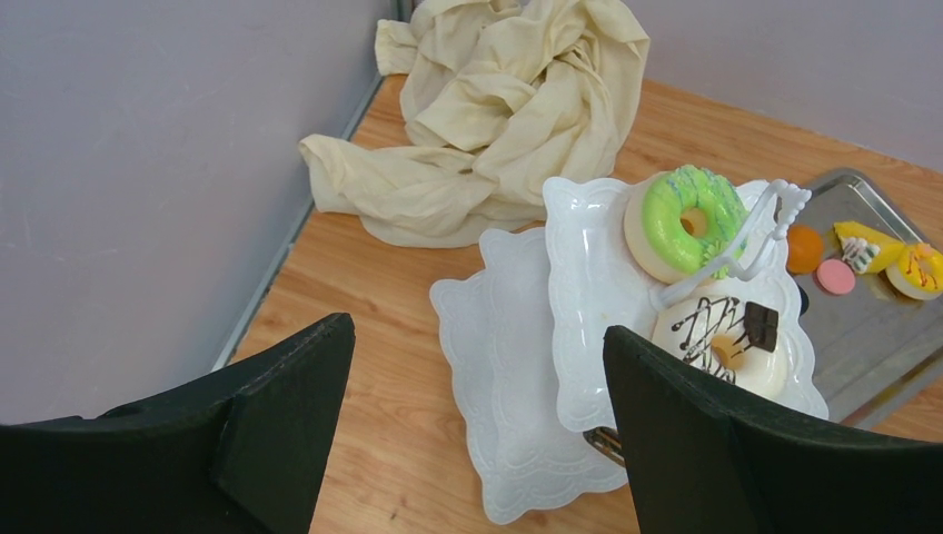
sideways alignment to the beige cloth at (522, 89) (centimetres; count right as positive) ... +4
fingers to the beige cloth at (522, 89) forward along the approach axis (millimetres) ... 409
